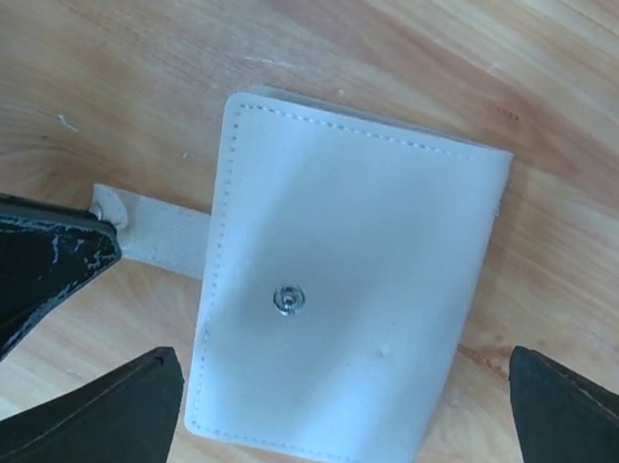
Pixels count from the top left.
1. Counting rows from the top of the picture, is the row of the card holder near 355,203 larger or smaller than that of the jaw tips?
smaller
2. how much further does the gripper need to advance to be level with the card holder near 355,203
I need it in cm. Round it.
3
